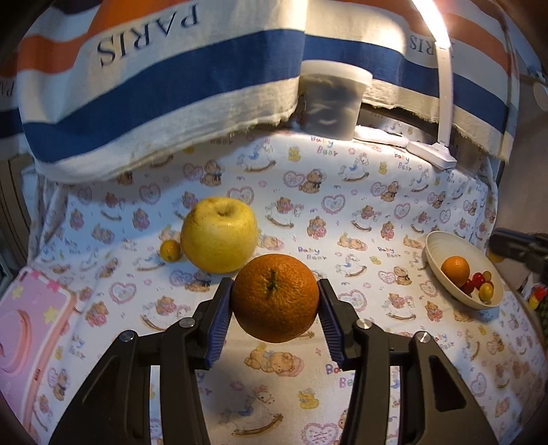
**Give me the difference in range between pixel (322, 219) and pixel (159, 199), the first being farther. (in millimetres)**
42

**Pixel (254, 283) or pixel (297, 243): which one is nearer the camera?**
pixel (254, 283)

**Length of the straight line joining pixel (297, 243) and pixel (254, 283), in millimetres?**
201

